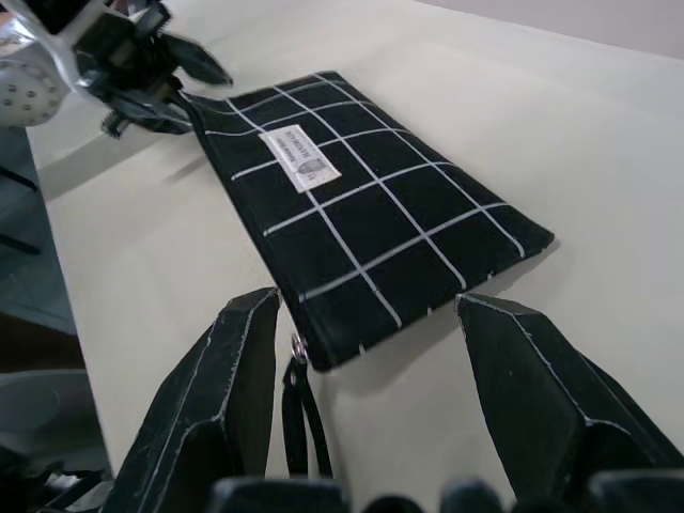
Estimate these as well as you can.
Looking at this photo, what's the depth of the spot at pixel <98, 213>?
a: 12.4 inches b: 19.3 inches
a
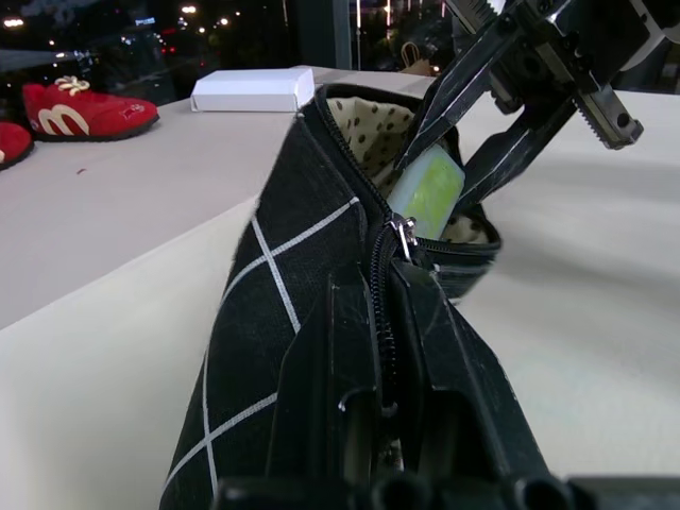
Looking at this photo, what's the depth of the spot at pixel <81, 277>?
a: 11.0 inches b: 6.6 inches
a
